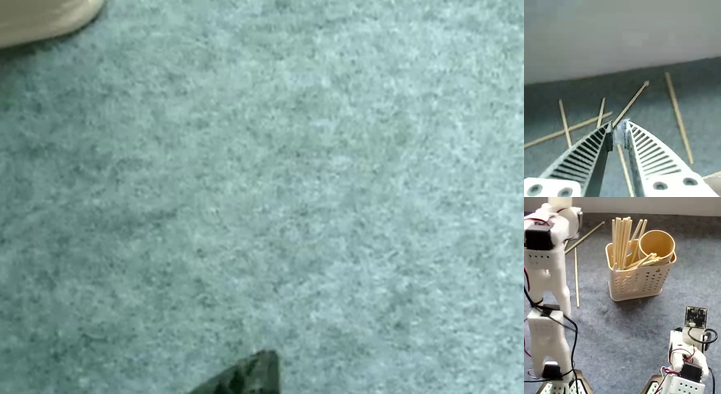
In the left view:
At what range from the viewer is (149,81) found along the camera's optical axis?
0.19m

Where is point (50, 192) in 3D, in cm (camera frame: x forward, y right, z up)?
(17.4, -5.5, 0.1)

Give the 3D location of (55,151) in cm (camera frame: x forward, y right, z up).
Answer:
(17.8, -5.5, 1.2)

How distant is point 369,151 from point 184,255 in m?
0.06

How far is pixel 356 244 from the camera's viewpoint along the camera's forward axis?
0.554 ft

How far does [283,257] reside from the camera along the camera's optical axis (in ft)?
0.55

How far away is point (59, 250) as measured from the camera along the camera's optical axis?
16.9cm

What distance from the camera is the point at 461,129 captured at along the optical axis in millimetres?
181

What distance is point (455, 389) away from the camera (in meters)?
0.16

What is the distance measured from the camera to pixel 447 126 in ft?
0.60

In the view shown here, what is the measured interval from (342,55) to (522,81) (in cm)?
5.5

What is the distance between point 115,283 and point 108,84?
57 mm

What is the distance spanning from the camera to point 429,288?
16.5 cm

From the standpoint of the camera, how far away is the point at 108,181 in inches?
6.92

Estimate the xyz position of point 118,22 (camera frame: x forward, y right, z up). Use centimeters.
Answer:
(19.4, -4.1, 5.0)

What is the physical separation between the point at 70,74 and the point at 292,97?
0.203 ft

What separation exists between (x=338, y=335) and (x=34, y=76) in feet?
0.36

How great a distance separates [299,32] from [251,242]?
68 mm
